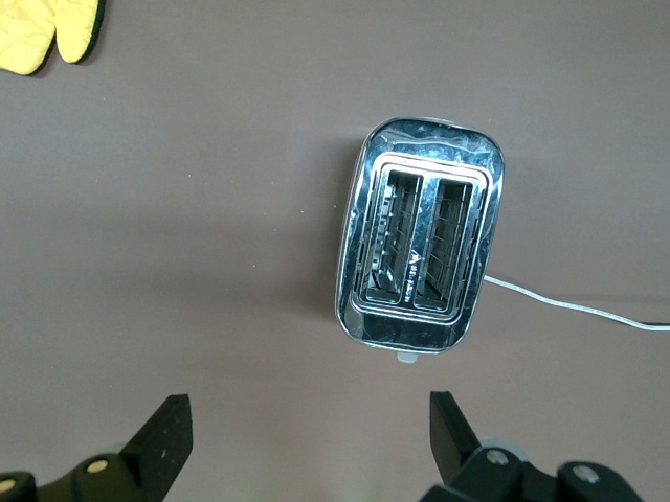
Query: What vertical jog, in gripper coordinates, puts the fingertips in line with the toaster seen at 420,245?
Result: You'd move 3.7 centimetres up.
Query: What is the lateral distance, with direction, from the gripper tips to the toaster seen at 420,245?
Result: 10.0 centimetres right.
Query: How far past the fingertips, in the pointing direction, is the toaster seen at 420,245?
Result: That'd be 26.8 centimetres.
